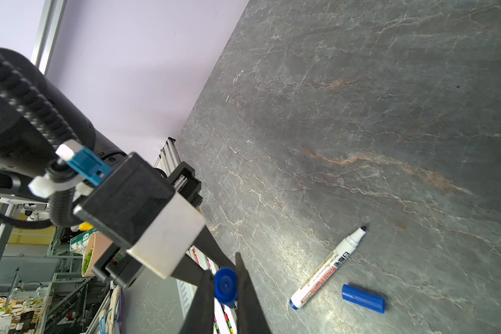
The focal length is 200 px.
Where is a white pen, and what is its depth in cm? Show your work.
Location: (346, 247)
Opposite edges: (291, 306), (366, 226)
Apparent size = sqrt((366 - 291)**2 + (306 - 226)**2) = 110 px
Real size ~ 12.4 cm
Depth = focal length * real size / apparent size = 200 * 12.4 / 110 = 22.5 cm
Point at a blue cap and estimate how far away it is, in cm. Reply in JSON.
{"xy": [353, 295], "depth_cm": 19.9}
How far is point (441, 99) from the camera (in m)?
0.196
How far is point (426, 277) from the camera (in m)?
0.173
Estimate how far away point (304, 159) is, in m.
0.293
